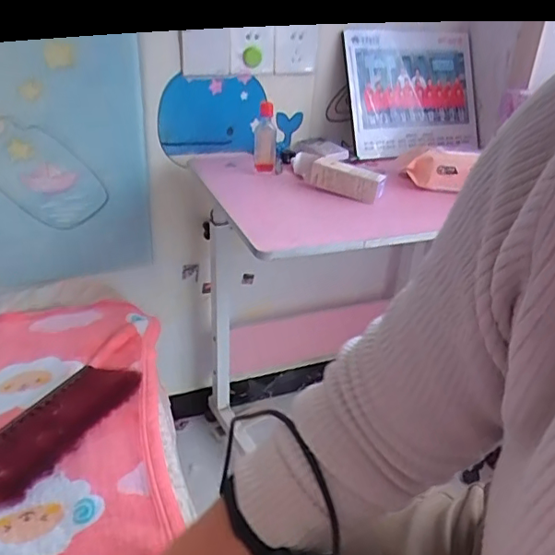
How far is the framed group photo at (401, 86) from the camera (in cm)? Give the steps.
Endpoints: (348, 94), (474, 94)
Actual size: about 26.4 cm
Apparent size = 474 - 348 = 126 px
Focal length: about 540 px
Depth = focal length * actual size / apparent size = 540 * 26.4 / 126 = 113.1 cm
